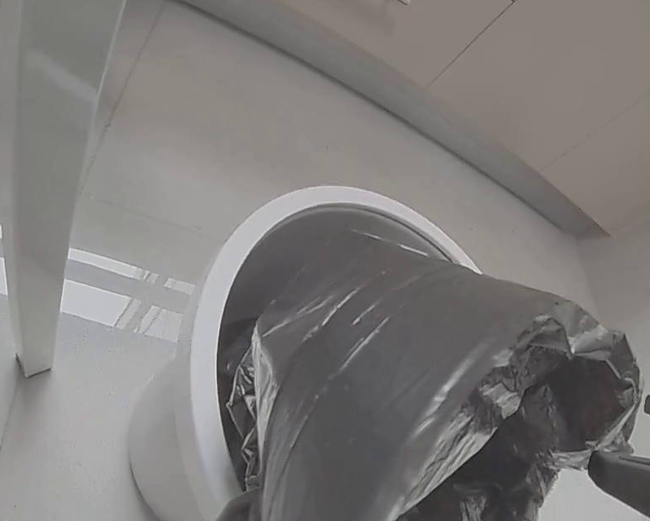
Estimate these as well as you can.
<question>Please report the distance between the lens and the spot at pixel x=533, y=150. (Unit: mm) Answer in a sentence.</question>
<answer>The spot at pixel x=533, y=150 has a depth from the camera of 903 mm.</answer>
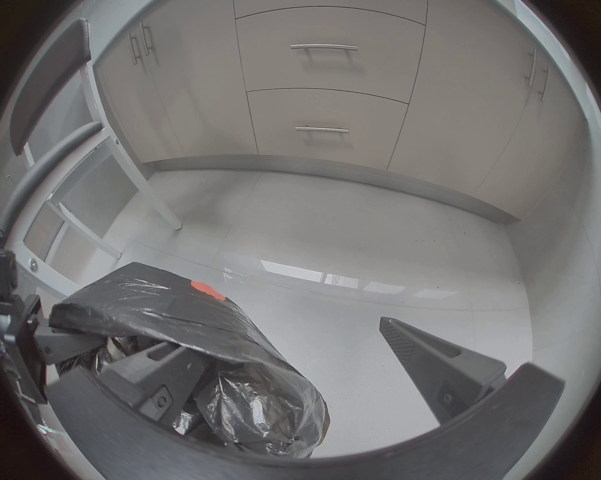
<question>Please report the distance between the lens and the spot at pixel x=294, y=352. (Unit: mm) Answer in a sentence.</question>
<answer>The spot at pixel x=294, y=352 has a depth from the camera of 314 mm.</answer>
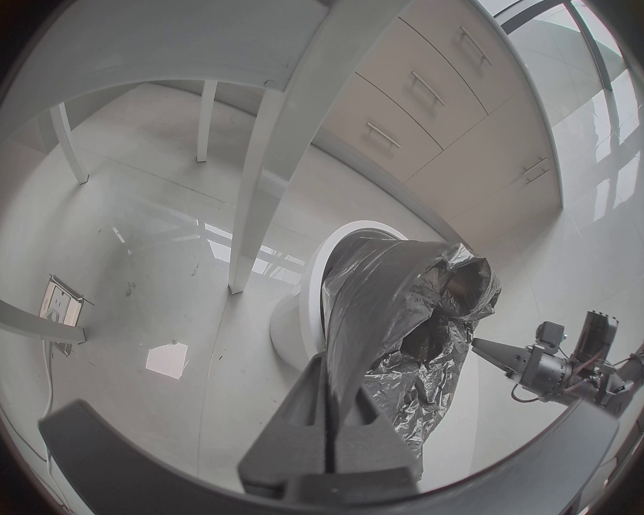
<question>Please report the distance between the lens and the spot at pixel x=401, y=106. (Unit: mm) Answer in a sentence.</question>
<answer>The spot at pixel x=401, y=106 has a depth from the camera of 460 mm.</answer>
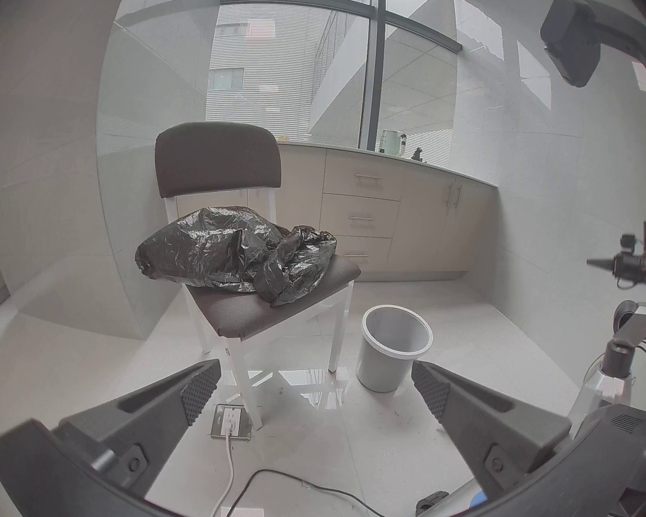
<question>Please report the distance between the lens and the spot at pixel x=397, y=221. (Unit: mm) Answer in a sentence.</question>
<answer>The spot at pixel x=397, y=221 has a depth from the camera of 1157 mm.</answer>
